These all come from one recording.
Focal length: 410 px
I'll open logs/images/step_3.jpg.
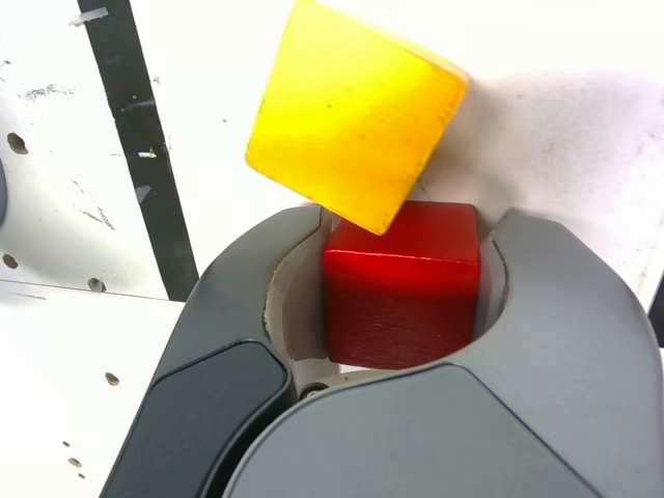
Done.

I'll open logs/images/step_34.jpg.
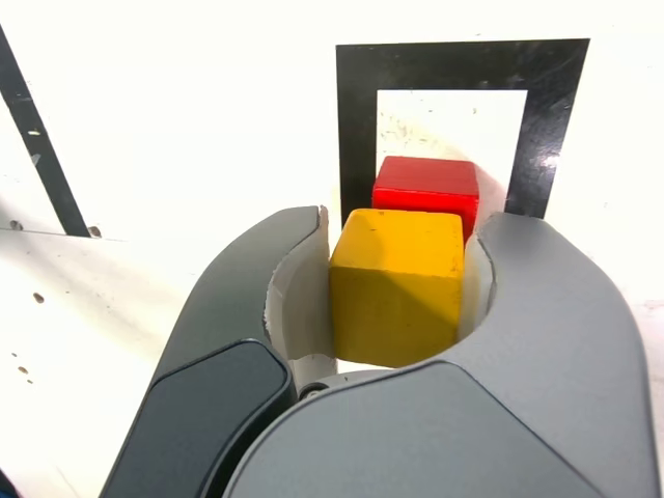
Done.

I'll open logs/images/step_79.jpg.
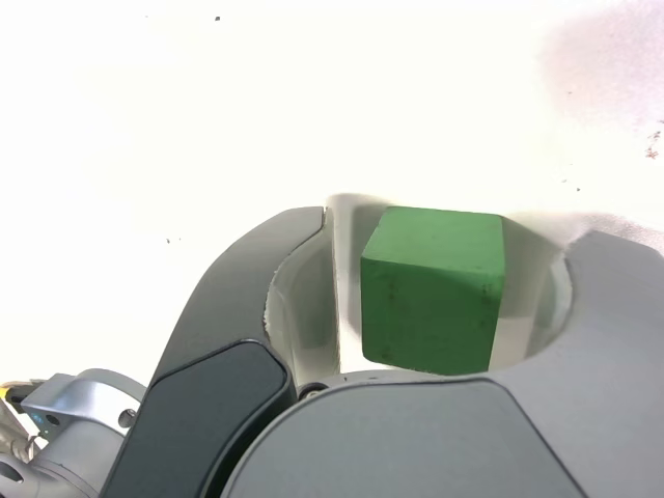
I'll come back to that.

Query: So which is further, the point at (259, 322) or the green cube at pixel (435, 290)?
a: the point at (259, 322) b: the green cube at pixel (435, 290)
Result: b: the green cube at pixel (435, 290)
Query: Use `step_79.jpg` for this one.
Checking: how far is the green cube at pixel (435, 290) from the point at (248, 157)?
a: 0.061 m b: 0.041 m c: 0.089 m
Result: c: 0.089 m
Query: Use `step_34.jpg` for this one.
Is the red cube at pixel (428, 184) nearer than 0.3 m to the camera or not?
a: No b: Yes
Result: b: Yes
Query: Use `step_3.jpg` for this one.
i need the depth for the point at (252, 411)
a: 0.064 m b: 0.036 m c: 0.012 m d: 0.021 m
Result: a: 0.064 m
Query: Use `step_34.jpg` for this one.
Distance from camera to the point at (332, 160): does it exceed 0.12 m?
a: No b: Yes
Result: b: Yes
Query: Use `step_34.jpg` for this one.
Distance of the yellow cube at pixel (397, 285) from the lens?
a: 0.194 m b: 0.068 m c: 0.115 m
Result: c: 0.115 m
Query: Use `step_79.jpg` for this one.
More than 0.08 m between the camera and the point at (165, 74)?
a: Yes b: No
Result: a: Yes
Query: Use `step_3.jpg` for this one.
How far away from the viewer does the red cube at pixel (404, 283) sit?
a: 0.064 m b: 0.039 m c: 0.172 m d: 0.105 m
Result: d: 0.105 m
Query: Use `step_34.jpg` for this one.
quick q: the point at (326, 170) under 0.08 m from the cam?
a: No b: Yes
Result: a: No
